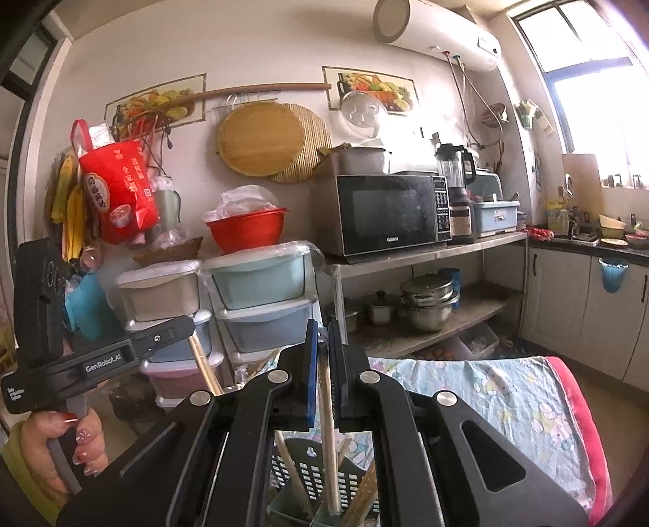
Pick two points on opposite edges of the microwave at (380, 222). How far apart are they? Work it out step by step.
True span ≈ 25.2 cm
Opposite edges: (377, 174), (383, 250)
Apparent span = √((383 - 377)² + (250 - 174)²) = 76 px
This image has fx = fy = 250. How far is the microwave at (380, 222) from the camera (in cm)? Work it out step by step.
Distance = focal length × true span / apparent span = 250 × 25.2 / 76 = 82.9 cm
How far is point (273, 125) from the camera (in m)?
0.940
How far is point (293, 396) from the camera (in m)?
0.077
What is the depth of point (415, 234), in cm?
83.5
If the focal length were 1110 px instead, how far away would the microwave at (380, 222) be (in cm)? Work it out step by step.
Distance = focal length × true span / apparent span = 1110 × 25.2 / 76 = 368.1 cm
